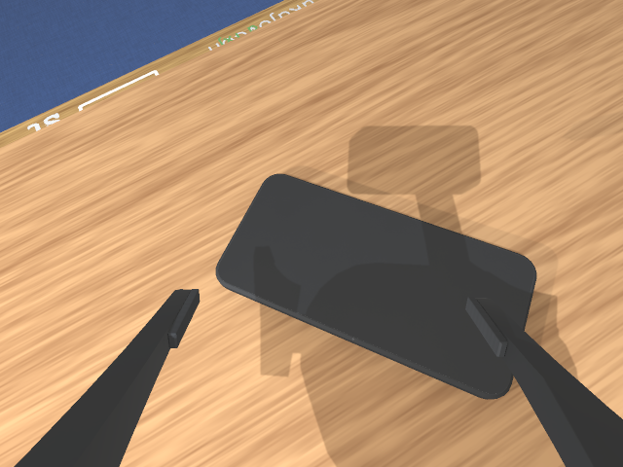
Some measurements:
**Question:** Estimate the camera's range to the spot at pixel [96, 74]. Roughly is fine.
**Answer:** around 58 inches

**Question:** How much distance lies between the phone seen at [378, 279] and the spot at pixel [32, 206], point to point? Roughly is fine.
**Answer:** around 9 inches

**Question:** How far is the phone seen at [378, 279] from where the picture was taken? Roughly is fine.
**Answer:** around 8 inches

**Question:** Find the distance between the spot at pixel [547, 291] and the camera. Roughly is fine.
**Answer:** around 8 inches

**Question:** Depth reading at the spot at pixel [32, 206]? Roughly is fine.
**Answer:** around 10 inches

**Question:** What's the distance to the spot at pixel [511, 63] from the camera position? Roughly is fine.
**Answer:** around 11 inches

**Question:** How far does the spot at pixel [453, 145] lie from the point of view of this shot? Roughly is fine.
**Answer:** around 10 inches

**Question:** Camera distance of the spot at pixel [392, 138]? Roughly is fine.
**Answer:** around 10 inches

